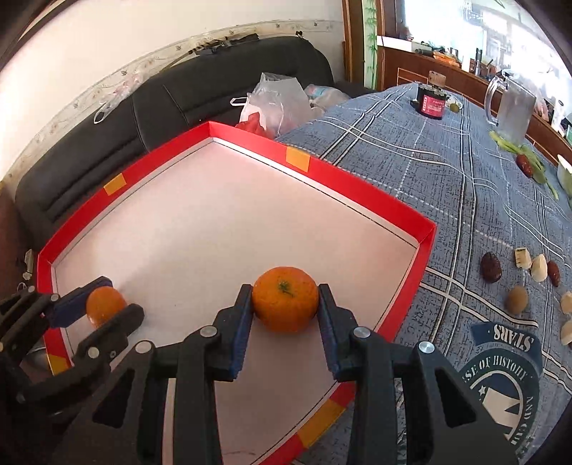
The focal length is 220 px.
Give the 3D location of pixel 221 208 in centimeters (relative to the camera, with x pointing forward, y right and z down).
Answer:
(17.5, -5.0, -2.3)

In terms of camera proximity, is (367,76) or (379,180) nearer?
(379,180)

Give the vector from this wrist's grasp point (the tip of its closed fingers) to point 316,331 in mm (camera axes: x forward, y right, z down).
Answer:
(-14, 18, 17)

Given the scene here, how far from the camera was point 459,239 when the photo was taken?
5.73 inches

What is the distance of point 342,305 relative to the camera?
12.4 cm

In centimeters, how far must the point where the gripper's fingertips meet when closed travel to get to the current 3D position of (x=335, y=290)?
3.1

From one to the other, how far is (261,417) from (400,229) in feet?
0.506

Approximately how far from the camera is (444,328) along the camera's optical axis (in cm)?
10.7

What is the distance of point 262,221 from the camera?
165 millimetres

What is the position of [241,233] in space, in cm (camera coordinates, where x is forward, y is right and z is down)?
(15.9, -3.1, -0.2)

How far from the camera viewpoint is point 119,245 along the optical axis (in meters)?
0.156

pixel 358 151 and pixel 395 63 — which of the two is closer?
pixel 358 151

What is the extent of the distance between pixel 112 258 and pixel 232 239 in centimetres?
11.3

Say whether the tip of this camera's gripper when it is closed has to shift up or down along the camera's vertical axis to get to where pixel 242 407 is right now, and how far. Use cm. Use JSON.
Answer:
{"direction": "down", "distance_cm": 5.5}

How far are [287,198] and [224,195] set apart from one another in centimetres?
5.4

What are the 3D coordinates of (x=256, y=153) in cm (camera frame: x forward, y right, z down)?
(21.3, -2.7, -8.4)

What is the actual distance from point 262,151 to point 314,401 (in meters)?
0.208

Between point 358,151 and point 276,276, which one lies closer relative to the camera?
point 276,276

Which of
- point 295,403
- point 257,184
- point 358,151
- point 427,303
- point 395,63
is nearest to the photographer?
point 295,403

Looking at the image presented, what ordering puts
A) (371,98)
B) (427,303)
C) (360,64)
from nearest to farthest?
(427,303), (371,98), (360,64)

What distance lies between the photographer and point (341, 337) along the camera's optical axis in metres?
0.077

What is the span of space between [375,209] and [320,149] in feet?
0.360

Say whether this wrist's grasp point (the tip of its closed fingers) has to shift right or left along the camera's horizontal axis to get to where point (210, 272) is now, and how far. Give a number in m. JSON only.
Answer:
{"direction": "left", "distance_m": 0.050}

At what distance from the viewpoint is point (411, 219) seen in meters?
0.135

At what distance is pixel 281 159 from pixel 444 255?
0.164 metres

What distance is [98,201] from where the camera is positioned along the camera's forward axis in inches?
6.58

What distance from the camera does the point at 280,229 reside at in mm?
160
